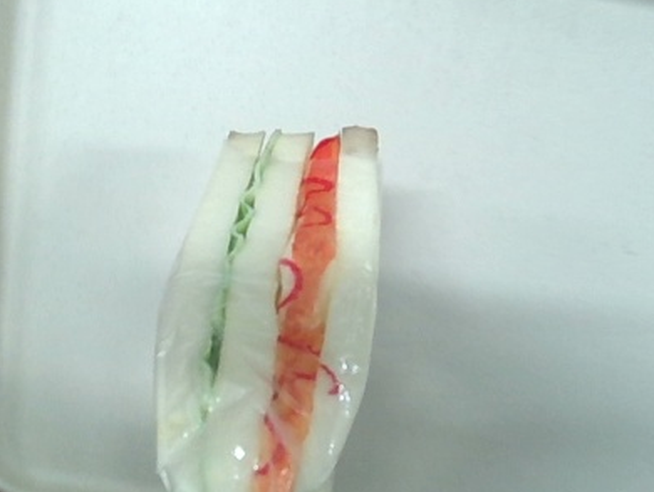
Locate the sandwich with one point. (275, 338)
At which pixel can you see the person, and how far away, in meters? I don't see the person anywhere in the frame.
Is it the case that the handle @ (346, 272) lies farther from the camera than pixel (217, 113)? I don't see the handle anywhere in the frame.
